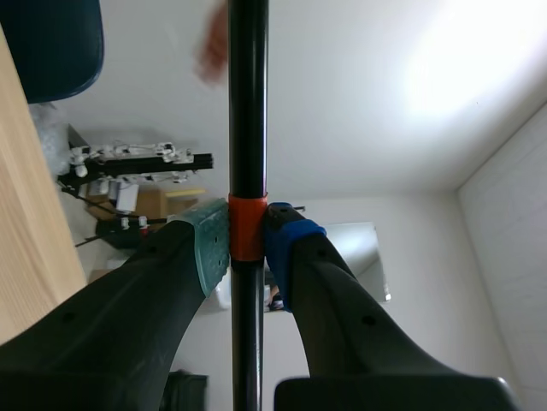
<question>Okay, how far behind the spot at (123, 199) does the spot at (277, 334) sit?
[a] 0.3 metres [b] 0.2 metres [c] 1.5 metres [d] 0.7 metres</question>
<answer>[a] 0.3 metres</answer>
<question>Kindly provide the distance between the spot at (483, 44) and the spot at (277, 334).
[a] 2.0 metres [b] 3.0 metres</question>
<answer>[a] 2.0 metres</answer>
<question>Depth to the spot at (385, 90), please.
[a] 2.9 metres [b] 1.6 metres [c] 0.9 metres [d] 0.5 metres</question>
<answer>[b] 1.6 metres</answer>
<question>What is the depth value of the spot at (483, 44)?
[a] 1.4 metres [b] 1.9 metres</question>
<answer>[a] 1.4 metres</answer>
